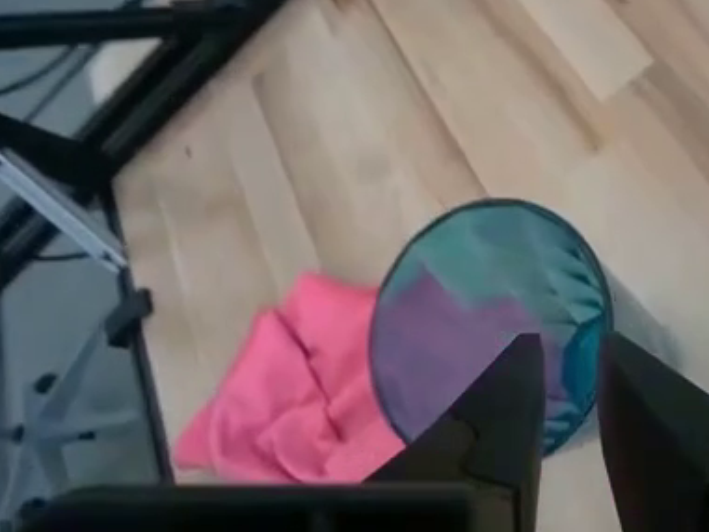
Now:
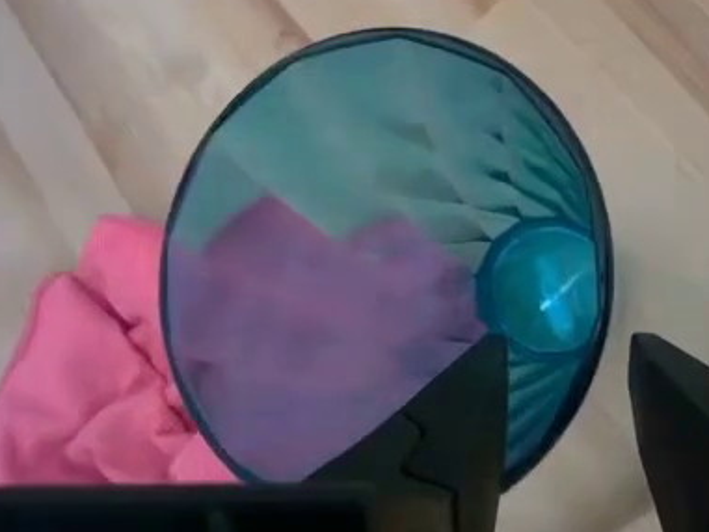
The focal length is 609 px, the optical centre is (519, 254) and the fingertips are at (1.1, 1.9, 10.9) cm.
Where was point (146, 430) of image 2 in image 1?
[311, 433]
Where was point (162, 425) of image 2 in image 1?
[322, 431]
